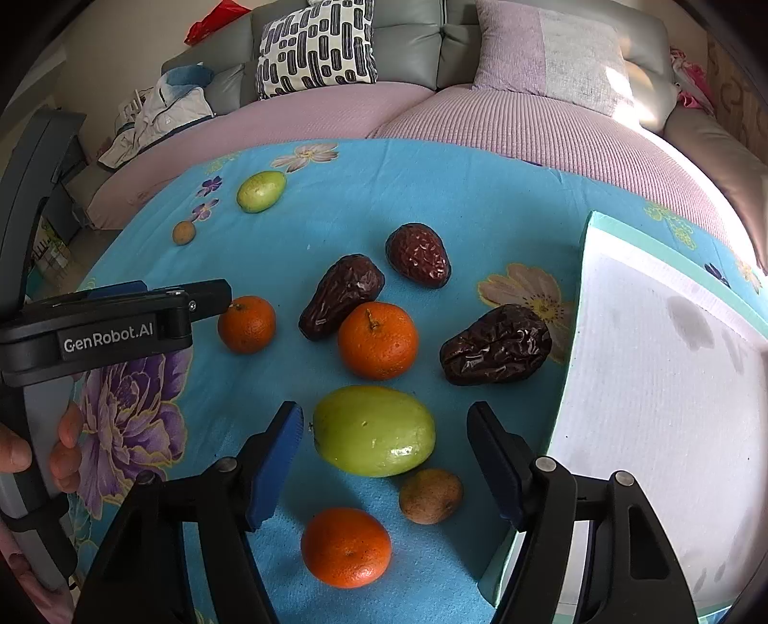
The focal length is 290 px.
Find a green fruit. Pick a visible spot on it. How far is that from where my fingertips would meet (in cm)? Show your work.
Where the fingertips would meet: at (385, 411), depth ≈ 12.9 cm
Green fruit: at (369, 430), depth ≈ 10.3 cm
Forward = object depth − fingertip depth = 10.3 − 12.9 = -2.6 cm
Right of the fingertips ≈ -0.6 cm
Down from the fingertips ≈ 0.0 cm
Total distance = √(forward² + right² + down²) = √((-2.6)² + (-0.6)² + 0.0²) = 2.7 cm
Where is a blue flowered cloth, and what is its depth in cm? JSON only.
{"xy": [508, 220], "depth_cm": 20.3}
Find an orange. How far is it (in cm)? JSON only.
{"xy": [345, 545], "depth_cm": 8.5}
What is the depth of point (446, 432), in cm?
12.8
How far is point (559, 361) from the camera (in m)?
0.139
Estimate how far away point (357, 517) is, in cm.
9.6
